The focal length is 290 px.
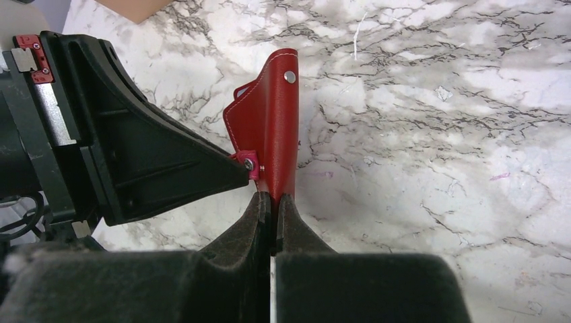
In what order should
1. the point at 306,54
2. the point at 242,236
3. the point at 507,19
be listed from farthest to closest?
the point at 306,54
the point at 507,19
the point at 242,236

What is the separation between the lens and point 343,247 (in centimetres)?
22.4

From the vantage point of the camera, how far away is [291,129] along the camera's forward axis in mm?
148

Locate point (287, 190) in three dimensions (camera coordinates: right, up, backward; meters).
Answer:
(0.000, -0.013, -0.142)

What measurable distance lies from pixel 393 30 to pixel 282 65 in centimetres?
12.3

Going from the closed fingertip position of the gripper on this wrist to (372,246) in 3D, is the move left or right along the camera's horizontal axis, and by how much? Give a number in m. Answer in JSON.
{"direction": "right", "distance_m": 0.068}

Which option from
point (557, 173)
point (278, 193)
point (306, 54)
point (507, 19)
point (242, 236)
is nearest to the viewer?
point (242, 236)

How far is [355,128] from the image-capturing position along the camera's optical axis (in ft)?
0.753

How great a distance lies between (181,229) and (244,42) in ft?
0.673

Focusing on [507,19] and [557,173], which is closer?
[557,173]

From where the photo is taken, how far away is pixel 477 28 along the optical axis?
19.6cm

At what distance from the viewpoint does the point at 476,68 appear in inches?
7.61

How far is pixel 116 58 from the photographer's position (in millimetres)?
182

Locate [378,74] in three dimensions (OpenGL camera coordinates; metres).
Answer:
(0.071, 0.069, -0.225)

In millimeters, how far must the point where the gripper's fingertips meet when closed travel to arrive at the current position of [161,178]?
73

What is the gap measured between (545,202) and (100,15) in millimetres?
572

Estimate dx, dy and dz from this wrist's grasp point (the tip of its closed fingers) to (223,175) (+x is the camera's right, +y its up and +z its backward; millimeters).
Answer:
(-35, 11, -36)

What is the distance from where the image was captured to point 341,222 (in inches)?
8.94

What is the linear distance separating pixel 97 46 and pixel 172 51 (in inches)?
8.77

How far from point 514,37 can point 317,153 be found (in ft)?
0.500

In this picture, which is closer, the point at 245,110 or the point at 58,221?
the point at 58,221

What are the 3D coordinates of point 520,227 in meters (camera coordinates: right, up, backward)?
(0.140, -0.038, -0.173)

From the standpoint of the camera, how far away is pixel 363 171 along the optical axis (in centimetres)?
22.3

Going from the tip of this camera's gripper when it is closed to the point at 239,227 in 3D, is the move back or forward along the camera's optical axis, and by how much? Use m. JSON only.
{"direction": "back", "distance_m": 0.052}

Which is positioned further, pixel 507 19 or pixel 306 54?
pixel 306 54

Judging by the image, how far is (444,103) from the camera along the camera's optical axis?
0.658ft

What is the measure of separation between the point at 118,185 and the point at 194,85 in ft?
0.638
